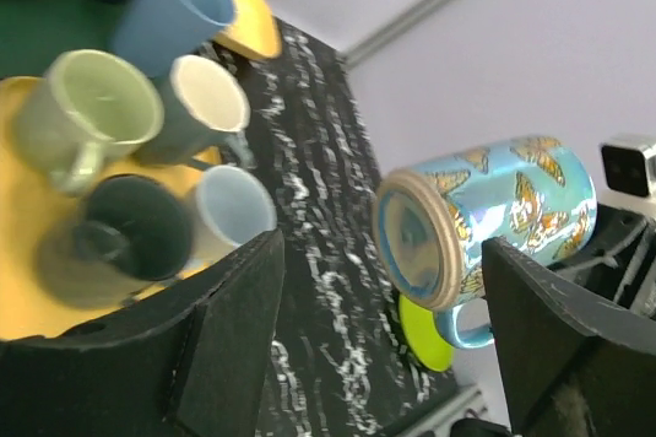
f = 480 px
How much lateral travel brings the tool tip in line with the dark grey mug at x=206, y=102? 17.4 centimeters to the left
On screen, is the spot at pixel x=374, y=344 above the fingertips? no
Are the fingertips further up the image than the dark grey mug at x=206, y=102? no
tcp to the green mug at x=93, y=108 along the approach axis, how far 25.0 centimeters
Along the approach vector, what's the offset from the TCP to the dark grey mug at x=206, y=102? 26.7 centimeters
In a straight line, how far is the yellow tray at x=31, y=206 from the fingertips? 37.5 centimeters
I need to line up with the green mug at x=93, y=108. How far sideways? 27.1 centimeters to the left
